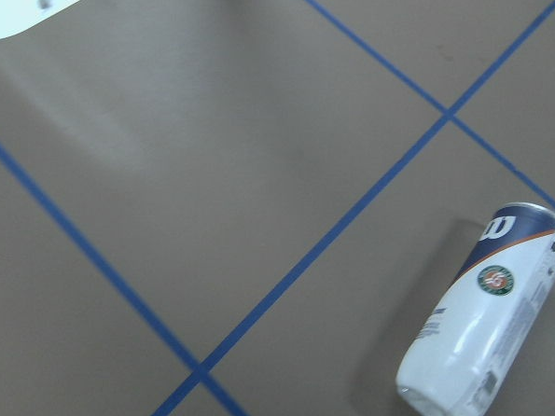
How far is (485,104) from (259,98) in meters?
0.286

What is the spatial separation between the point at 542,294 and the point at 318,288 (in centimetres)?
20.0

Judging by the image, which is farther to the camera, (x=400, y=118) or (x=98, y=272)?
(x=400, y=118)

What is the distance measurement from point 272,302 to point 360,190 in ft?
0.511

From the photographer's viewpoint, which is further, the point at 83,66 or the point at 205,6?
the point at 205,6

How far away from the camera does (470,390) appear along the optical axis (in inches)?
13.66

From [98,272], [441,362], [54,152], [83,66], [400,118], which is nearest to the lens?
[441,362]

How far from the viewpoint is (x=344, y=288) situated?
0.427 metres

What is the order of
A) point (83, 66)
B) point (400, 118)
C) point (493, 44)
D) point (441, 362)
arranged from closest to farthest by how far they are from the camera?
point (441, 362)
point (83, 66)
point (400, 118)
point (493, 44)

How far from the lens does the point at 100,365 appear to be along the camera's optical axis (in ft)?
1.201

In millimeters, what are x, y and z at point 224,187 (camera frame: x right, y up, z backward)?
(-55, 21, -446)

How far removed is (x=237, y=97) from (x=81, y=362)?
0.309 m

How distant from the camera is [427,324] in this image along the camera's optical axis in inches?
15.46

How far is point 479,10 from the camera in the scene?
0.609 meters

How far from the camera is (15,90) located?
447mm

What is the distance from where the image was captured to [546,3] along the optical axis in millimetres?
637

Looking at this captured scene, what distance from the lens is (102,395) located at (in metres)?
0.358

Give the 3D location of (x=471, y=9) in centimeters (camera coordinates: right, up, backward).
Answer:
(27.1, 27.7, -60.6)

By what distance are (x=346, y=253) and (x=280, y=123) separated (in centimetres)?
16.2

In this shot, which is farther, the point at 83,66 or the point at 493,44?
the point at 493,44

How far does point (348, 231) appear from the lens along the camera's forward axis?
1.478 feet

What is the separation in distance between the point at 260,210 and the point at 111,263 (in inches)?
5.96

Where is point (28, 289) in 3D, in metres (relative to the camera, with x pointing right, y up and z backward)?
(-0.219, -0.072, -0.378)
